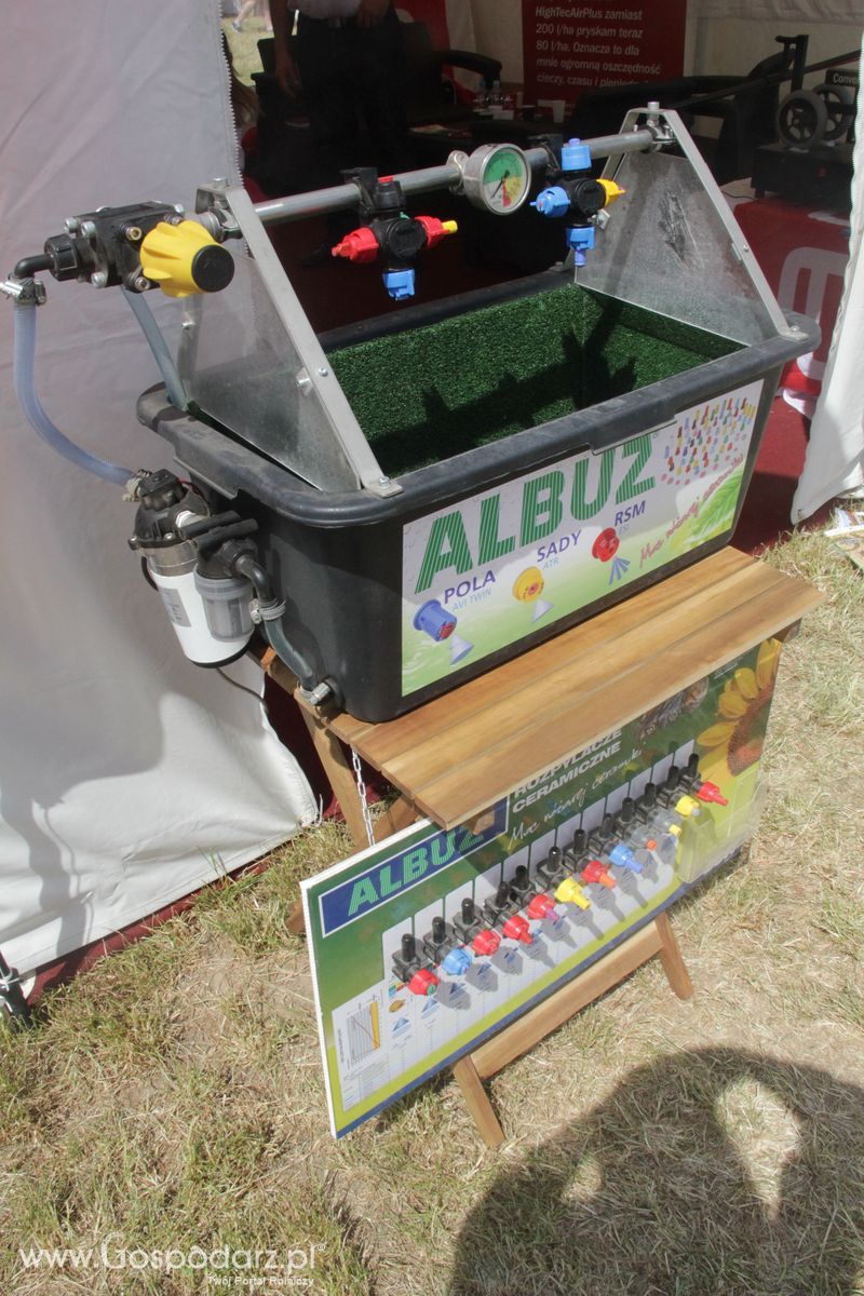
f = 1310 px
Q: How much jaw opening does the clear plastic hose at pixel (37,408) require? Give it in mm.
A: approx. 21 millimetres
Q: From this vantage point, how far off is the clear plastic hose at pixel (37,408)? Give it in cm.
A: approx. 154.9 centimetres
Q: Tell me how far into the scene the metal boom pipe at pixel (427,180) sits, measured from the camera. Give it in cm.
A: approx. 152.6 centimetres
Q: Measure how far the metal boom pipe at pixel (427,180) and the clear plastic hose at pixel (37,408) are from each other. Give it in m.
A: approx. 0.529 metres
